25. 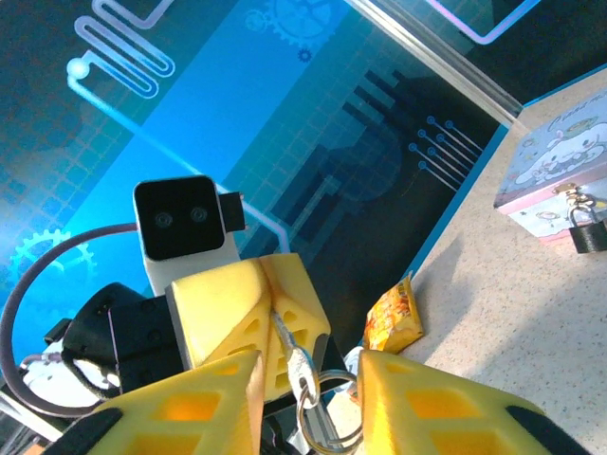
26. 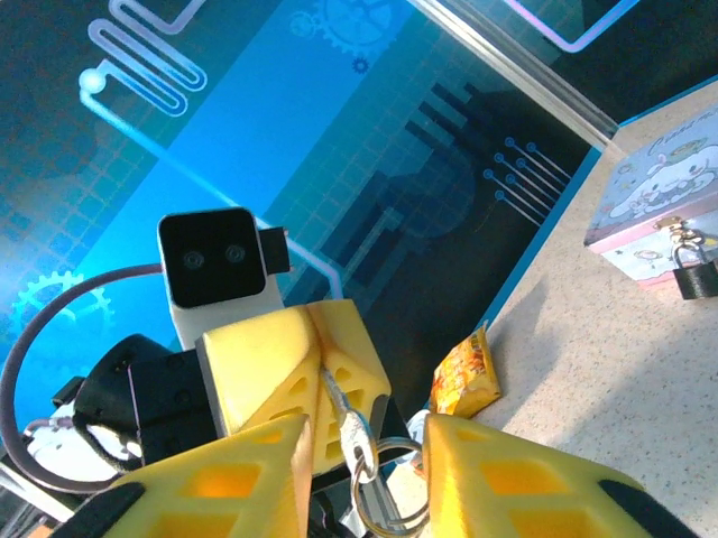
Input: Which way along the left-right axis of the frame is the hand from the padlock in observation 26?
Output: Left
